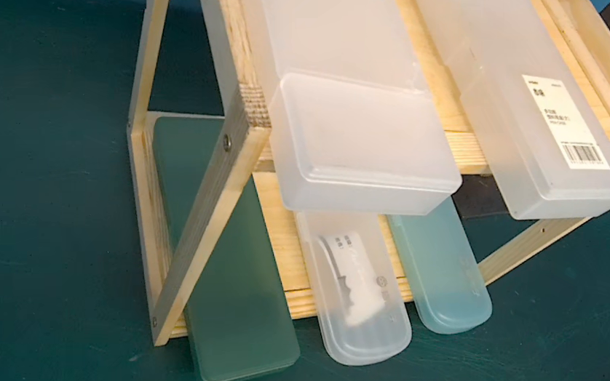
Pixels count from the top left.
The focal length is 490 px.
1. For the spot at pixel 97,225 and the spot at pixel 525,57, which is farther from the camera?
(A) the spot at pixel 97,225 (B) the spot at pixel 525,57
(A)
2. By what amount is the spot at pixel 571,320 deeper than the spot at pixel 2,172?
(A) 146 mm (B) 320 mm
(A)
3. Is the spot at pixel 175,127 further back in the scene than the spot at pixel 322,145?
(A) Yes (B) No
(A)
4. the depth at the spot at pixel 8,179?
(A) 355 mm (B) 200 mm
(A)
